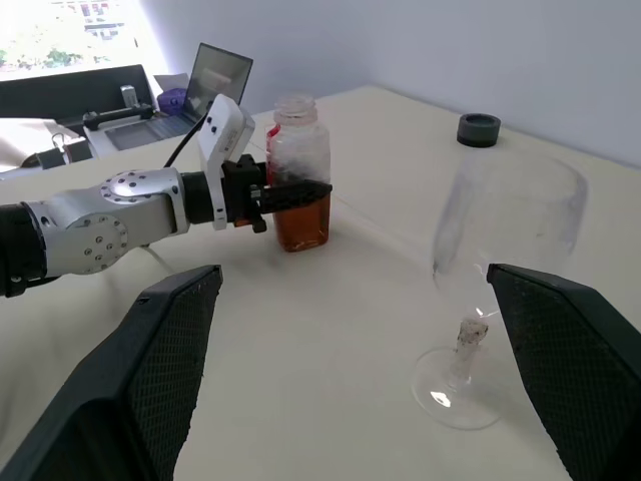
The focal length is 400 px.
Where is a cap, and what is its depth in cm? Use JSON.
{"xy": [479, 129], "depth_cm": 58.2}
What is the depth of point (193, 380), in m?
0.08
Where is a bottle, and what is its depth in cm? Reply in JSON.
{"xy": [298, 139], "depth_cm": 34.3}
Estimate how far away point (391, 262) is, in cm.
38.8
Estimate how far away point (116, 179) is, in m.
0.32
